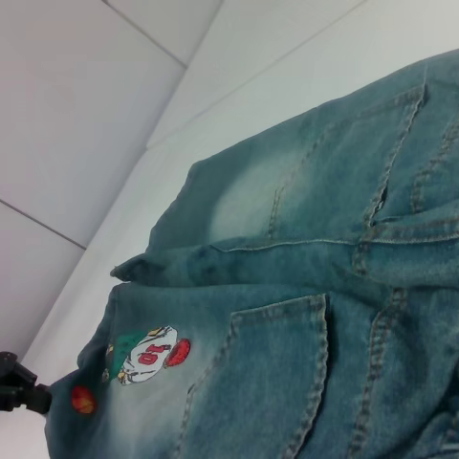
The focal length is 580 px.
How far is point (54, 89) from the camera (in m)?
0.936
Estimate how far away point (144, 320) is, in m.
0.488
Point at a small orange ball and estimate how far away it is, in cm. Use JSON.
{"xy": [82, 399], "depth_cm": 48.5}
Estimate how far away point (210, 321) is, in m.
0.398
